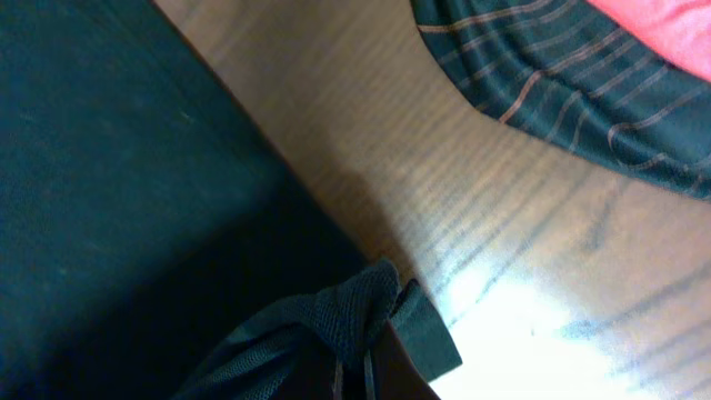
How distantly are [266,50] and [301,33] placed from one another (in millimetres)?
18

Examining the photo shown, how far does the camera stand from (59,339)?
7.07 inches

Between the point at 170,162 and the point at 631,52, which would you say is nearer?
the point at 631,52

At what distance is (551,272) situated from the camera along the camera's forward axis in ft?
0.553

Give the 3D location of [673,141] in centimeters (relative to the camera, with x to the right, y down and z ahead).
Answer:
(12.6, -2.2, 14.0)

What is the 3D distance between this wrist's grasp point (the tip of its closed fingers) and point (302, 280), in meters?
0.079

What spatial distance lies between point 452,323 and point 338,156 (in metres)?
0.098

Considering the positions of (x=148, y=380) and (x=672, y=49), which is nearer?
(x=672, y=49)

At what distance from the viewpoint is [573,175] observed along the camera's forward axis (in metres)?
0.161

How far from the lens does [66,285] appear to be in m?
0.177

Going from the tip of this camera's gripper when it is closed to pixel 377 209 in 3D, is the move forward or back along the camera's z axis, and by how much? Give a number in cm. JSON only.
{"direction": "forward", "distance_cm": 7.4}

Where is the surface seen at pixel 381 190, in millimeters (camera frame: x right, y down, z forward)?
(14, -4, 168)

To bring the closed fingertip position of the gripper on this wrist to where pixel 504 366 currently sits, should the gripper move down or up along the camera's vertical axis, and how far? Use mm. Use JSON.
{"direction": "down", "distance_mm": 48}

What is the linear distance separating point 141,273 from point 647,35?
240 mm

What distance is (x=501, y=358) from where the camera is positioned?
0.579 ft

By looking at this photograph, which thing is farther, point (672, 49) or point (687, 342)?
point (687, 342)

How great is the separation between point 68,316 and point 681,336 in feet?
0.978

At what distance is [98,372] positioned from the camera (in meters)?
0.181

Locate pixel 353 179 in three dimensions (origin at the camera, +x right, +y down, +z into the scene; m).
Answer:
(0.001, -0.009, 0.168)

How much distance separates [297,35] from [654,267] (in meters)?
0.195

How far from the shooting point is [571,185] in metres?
0.162

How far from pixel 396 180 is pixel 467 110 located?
44 millimetres

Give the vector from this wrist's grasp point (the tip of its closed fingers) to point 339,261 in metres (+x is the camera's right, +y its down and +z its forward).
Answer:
(-0.006, -0.005, 0.073)

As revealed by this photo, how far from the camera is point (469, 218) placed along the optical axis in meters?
0.167

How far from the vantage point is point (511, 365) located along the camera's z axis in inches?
6.95
